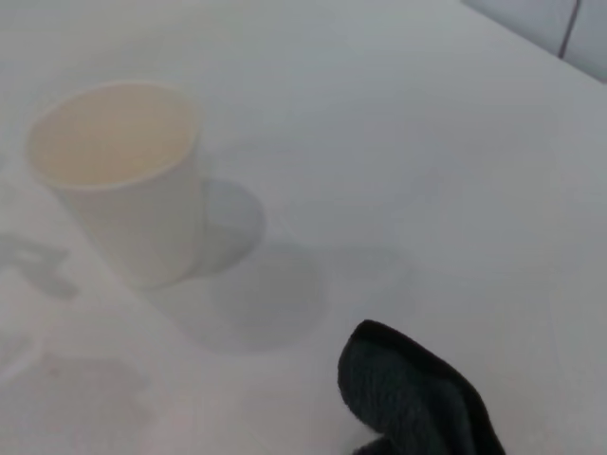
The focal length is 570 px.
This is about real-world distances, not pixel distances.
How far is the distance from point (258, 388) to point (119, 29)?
33.6 centimetres

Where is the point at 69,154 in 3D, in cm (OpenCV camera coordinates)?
(-10.6, -3.3, 25.6)

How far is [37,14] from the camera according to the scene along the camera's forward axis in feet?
1.60

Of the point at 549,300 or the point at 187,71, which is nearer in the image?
the point at 549,300

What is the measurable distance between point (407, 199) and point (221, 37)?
0.22 meters

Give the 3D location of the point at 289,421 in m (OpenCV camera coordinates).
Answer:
(-0.009, 0.085, 0.255)

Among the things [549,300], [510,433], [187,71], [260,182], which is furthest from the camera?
[187,71]

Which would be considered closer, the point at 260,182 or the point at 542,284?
the point at 542,284

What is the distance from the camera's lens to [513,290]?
29.6 centimetres

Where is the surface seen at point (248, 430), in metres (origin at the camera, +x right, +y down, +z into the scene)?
(-0.027, 0.089, 0.253)

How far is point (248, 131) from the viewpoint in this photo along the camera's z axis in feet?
1.26

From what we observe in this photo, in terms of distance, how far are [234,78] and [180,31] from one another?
0.08 m

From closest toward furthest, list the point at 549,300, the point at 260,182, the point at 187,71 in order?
the point at 549,300
the point at 260,182
the point at 187,71

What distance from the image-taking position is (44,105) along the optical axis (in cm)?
40.7

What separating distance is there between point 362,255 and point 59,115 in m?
0.17

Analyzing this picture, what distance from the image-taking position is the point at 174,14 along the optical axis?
48.0 cm

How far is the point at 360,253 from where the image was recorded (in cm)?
31.5

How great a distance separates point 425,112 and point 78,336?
255 millimetres

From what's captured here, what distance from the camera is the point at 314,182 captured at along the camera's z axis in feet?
1.15

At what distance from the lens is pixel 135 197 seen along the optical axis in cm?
23.8

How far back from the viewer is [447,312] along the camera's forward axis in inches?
11.37

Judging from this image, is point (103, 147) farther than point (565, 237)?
No

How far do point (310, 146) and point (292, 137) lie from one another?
15 millimetres
